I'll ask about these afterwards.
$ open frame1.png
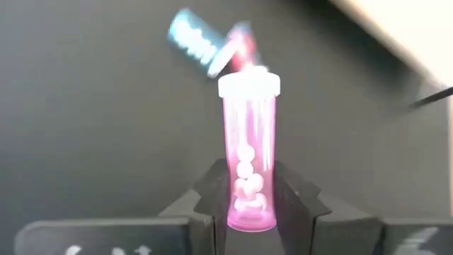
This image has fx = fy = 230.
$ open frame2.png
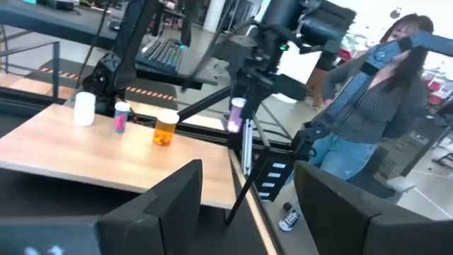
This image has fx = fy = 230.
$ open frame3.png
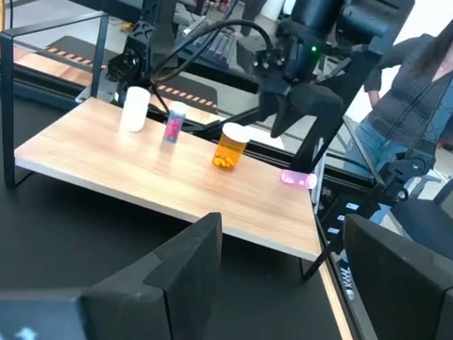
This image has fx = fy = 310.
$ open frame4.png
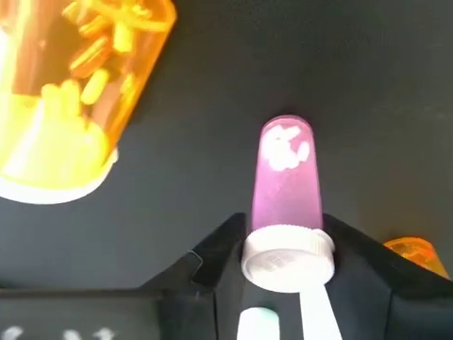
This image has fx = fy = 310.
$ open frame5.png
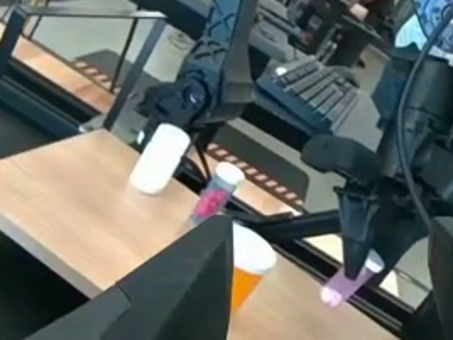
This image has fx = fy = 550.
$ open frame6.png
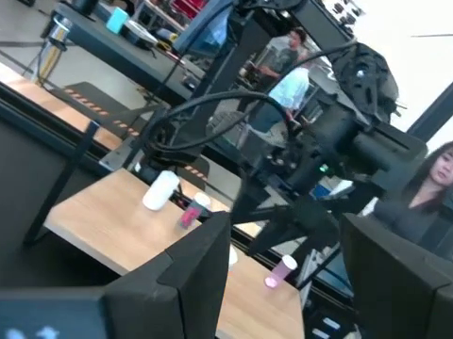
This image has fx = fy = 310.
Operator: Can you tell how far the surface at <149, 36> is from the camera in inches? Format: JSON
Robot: {"result_in": 40.2}
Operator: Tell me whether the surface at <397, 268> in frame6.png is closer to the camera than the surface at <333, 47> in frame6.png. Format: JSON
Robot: {"result": true}
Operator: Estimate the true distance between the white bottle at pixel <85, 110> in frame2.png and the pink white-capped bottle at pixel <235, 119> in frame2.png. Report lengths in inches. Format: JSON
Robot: {"result_in": 11.4}
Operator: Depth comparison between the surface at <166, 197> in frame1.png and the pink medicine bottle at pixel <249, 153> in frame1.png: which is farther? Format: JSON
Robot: {"result": "surface at <166, 197> in frame1.png"}
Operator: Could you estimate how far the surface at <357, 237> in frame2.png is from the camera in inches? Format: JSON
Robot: {"result_in": 2.5}
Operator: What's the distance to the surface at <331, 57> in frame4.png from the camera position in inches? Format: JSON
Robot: {"result_in": 4.2}
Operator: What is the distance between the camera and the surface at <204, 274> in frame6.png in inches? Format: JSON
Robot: {"result_in": 2.9}
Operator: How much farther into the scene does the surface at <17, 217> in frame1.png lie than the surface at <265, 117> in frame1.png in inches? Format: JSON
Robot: {"result_in": 2.5}
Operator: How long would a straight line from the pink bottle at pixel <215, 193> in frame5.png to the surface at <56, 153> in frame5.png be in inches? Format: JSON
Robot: {"result_in": 5.7}
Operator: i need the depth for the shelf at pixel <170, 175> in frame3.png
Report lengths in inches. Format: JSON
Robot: {"result_in": 16.7}
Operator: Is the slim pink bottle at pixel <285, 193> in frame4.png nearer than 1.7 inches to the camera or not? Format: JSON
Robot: {"result": false}
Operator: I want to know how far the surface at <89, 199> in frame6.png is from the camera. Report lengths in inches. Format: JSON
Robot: {"result_in": 17.1}
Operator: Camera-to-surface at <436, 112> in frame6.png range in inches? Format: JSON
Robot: {"result_in": 20.6}
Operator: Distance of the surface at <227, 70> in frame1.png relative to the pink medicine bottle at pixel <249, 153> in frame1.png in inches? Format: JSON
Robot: {"result_in": 6.4}
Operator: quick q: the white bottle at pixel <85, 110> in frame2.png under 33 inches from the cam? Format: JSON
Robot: {"result": true}
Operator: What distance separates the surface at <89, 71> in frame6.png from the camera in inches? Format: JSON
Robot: {"result_in": 132.6}
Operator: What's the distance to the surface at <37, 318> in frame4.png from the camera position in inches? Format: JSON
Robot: {"result_in": 1.5}
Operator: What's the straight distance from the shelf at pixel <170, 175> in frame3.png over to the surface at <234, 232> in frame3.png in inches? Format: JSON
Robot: {"result_in": 4.6}
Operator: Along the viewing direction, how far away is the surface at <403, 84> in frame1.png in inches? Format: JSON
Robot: {"result_in": 12.9}
